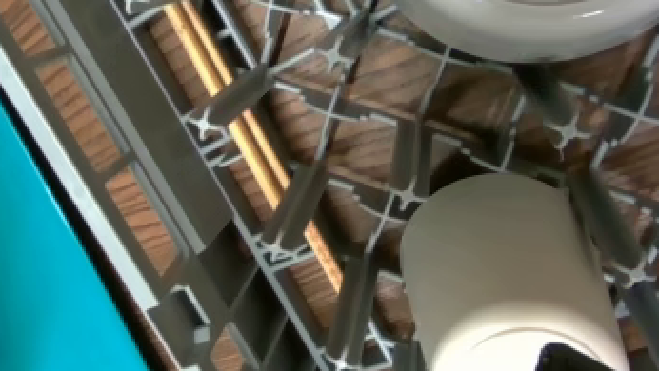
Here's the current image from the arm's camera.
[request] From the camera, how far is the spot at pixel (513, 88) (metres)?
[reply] approx. 0.279 m
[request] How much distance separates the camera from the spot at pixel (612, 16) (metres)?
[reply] approx. 0.175 m
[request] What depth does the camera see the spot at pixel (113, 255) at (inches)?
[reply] approx. 9.1 in
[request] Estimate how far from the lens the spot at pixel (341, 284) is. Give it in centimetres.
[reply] approx. 28.9 cm
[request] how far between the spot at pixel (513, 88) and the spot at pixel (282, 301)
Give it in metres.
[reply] approx. 0.153 m
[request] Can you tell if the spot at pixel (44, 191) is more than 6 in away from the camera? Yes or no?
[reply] yes
